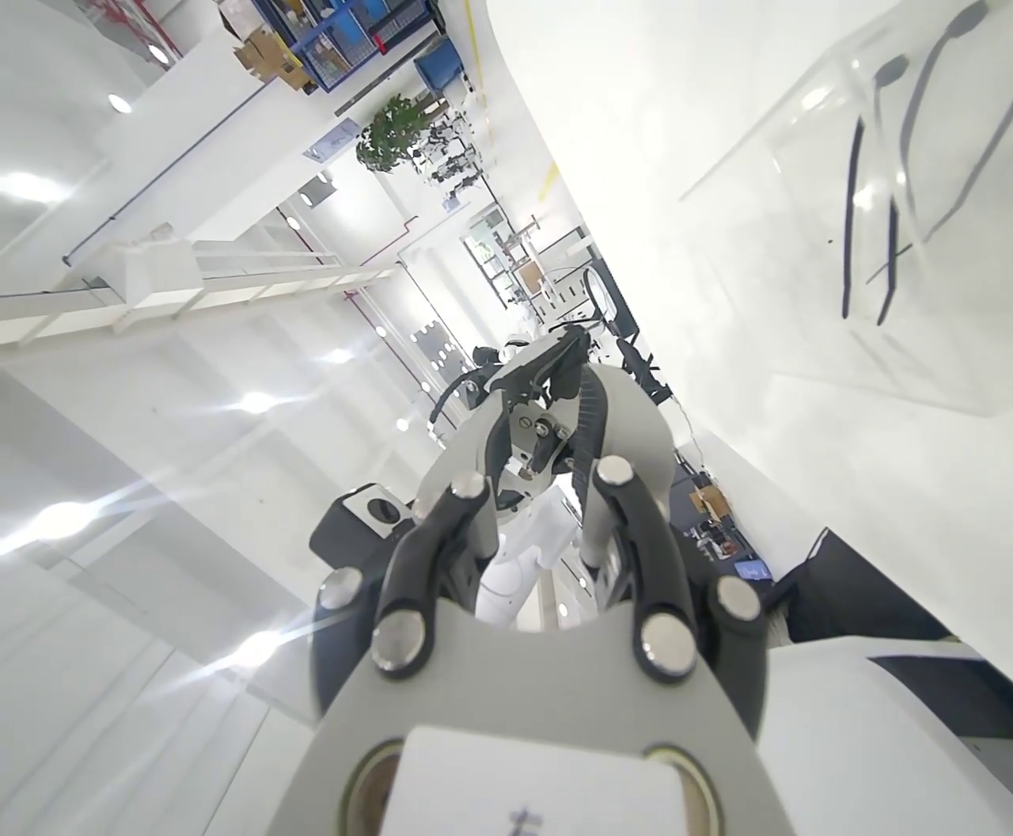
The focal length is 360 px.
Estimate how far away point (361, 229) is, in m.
6.473
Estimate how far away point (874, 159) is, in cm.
11.2
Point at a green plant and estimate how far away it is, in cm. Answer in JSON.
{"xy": [385, 143], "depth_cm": 474.6}
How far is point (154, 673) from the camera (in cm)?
336.9
